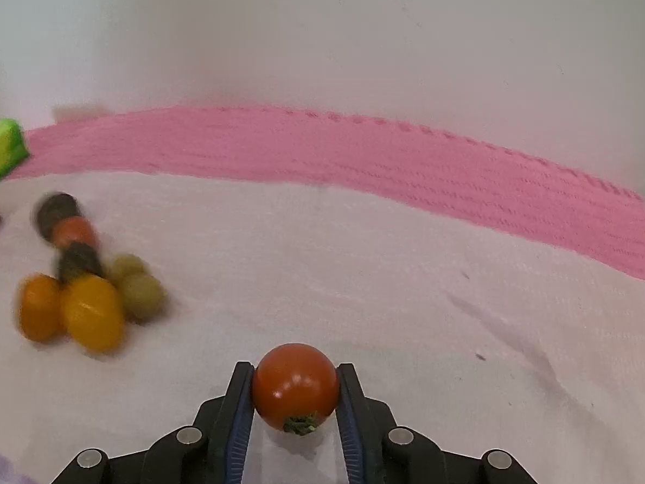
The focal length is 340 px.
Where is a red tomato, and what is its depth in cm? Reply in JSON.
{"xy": [295, 387], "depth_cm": 10.1}
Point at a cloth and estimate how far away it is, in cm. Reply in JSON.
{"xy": [497, 293], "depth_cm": 18.6}
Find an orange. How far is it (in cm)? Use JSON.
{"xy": [94, 318], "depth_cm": 14.4}
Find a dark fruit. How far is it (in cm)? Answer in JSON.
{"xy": [57, 205], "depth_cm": 20.8}
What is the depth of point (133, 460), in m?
0.072
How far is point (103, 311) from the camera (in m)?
0.147
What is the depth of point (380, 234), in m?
0.217
